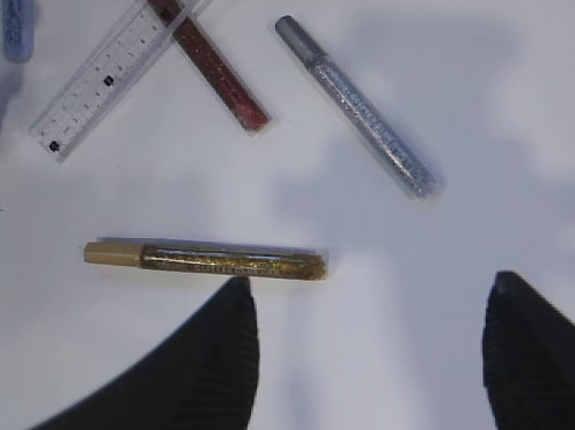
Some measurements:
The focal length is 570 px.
Compute the lateral displacement of the gold glue pen located at (x=209, y=258) from the center of the fingertips.
(1) left 3.2 in (2) right 3.2 in
-> (1) left 3.2 in
Compute the distance along the gripper's forward axis from the finger tips to the gold glue pen located at (x=209, y=258).
(1) 6.2 in (2) 13.1 in
-> (1) 6.2 in
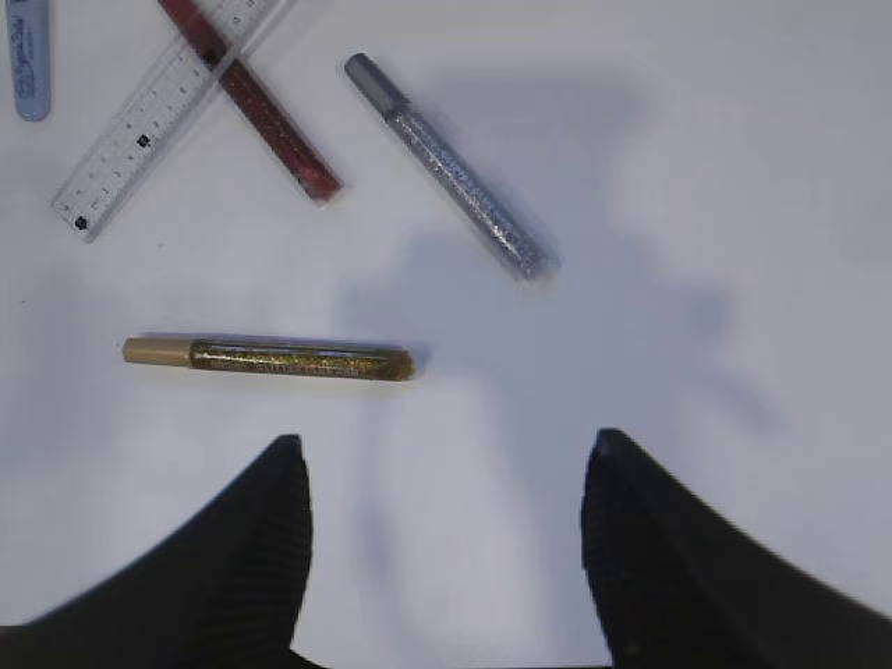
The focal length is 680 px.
Compute the lateral displacement of the gold glue pen located at (x=265, y=358) from the center of the fingertips.
(1) left 2.9 in (2) right 2.9 in
-> (1) left 2.9 in
Compute the distance along the gripper's forward axis from the finger tips to the gold glue pen located at (x=265, y=358).
(1) 11.2 in (2) 6.5 in
-> (2) 6.5 in
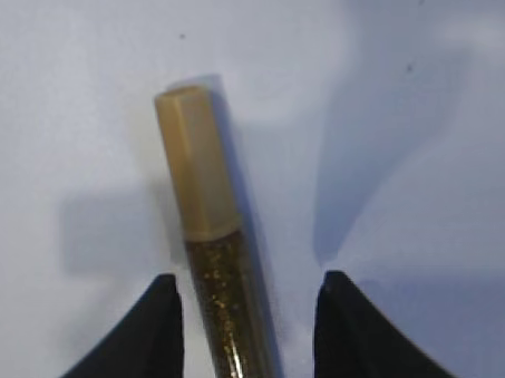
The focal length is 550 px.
Compute the lateral displacement of the gold glitter glue tube located at (x=221, y=297) from the center of the fingertips.
-> left 0.2 in
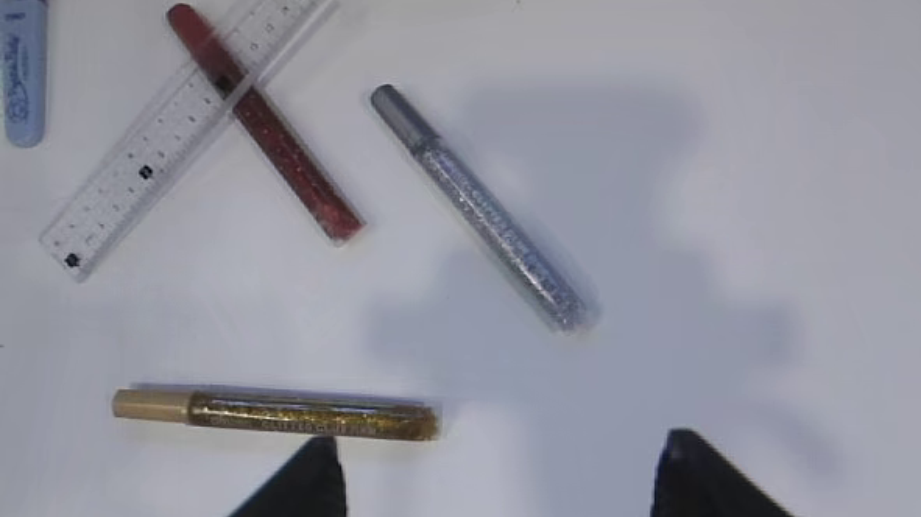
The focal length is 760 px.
Compute the lateral displacement of the red pen located at (x=265, y=123) from the center of the fingertips.
(1) right 3.6 in (2) left 3.6 in
-> (2) left 3.6 in
